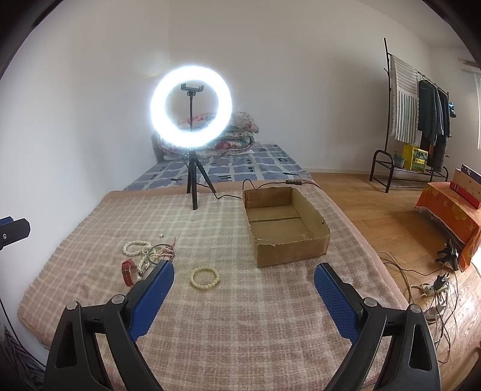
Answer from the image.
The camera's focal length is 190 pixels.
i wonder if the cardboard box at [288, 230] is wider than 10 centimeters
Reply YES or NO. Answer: YES.
